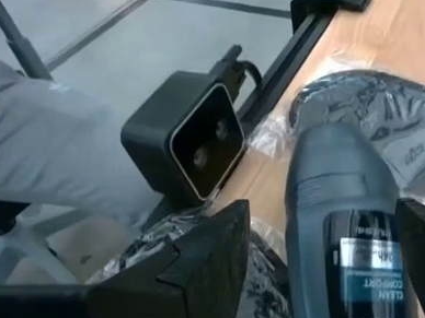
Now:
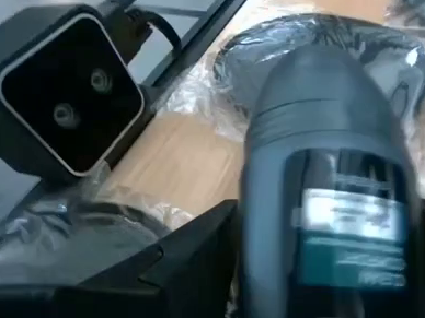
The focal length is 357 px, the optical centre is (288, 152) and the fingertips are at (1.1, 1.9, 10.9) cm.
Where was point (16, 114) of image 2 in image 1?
[177, 160]
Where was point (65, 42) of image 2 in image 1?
[206, 105]
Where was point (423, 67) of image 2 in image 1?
out of view
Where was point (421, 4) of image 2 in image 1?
out of view
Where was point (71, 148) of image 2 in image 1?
[200, 180]
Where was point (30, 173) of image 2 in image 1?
[159, 191]
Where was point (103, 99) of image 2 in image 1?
[221, 143]
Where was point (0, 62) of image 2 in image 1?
[173, 127]
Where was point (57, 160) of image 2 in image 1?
[193, 190]
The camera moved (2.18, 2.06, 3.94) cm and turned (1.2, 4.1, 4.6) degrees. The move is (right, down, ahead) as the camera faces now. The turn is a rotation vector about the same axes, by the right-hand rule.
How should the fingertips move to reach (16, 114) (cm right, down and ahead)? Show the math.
Match in image 1: (177, 160)
Lens distortion: small
Corrected for the turn = (177, 160) rotated by (-1.2, -4.1, -4.6) degrees = (150, 178)
Shift in x = 150 - 16 = 134 px
Pixels from centre = 150 - 288 = -138 px
Depth = (focal length * move right - pixels from centre * move ahead) / shift = (357 * 2.18 - (-138) * 3.94) / 134 = (778.26 - (-543.72)) / 134 = 1321.98 / 134 = 9.9 cm
Right of the camera = (x - centre x) * depth / focal length = (16 - 288) * 9.9 / 357 = -7.5 cm
Down from the camera = (y - centre y) * depth / focal length = (114 - 152) * 9.9 / 357 = -1.1 cm
From the fingertips = (right, down, depth) - fingertips = (-7.5, -1.1, 9.9) - (1.1, 1.9, 10.9) = (-8.6, -3.0, -1.0) cm
Between the fingers? no
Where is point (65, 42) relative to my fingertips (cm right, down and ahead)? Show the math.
Match in image 1: (206, 105)
Lens distortion: small
Corrected for the turn = (206, 105) rotated by (-1.2, -4.1, -4.6) degrees = (176, 120)
Shift in x = 176 - 65 = 111 px
Pixels from centre = 176 - 288 = -112 px
Depth = (focal length * move right - pixels from centre * move ahead) / shift = (357 * 2.18 - (-112) * 3.94) / 111 = (778.26 - (-441.28)) / 111 = 1219.54 / 111 = 11.0 cm
Right of the camera = (x - centre x) * depth / focal length = (65 - 288) * 11.0 / 357 = -6.9 cm
Down from the camera = (y - centre y) * depth / focal length = (42 - 152) * 11.0 / 357 = -3.4 cm
From the fingertips = (right, down, depth) - fingertips = (-6.9, -3.4, 11.0) - (1.1, 1.9, 10.9) = (-8.0, -5.3, 0.1) cm
Between the fingers? no
